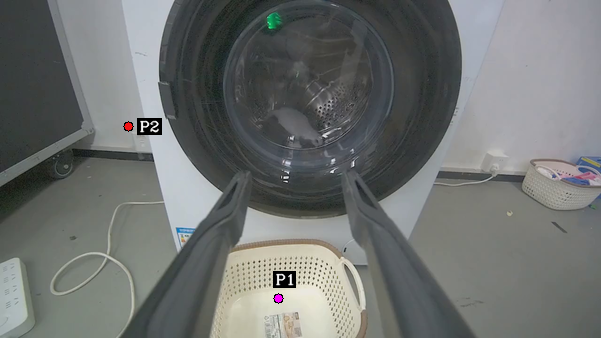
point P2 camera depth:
1.038 m
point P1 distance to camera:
0.574 m
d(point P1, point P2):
1.011 m
